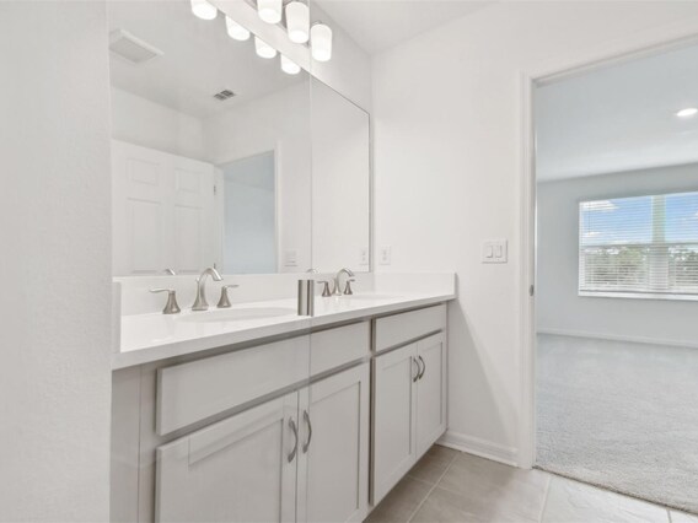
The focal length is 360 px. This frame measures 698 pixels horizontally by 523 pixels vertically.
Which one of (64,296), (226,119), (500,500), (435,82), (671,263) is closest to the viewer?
(64,296)

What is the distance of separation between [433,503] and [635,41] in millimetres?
2128

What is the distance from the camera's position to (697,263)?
4438mm

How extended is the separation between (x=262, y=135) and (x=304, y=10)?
718 millimetres

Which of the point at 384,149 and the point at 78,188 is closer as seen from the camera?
the point at 78,188

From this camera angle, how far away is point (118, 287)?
0.59m

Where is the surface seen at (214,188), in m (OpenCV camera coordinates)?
(-0.45, -0.25, 1.23)

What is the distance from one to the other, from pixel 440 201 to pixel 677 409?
2.22m

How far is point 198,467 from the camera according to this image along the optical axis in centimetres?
75

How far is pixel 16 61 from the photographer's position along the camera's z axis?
0.46m

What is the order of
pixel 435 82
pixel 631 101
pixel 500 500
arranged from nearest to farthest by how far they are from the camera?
pixel 500 500
pixel 435 82
pixel 631 101

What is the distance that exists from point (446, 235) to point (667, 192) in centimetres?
436

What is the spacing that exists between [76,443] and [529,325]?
1.78 meters

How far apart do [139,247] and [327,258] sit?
1132mm

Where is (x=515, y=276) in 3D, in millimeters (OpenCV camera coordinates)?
(828, 76, 1799)

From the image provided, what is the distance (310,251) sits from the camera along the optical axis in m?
1.74

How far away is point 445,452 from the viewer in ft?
6.26

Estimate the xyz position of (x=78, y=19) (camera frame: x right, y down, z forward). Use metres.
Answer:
(-0.38, -0.34, 0.52)

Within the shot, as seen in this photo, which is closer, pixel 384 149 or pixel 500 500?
pixel 500 500

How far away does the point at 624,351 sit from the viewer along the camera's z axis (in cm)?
421

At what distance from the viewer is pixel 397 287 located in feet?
7.14

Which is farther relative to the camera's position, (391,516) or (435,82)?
(435,82)

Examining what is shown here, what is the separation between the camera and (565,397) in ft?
8.74
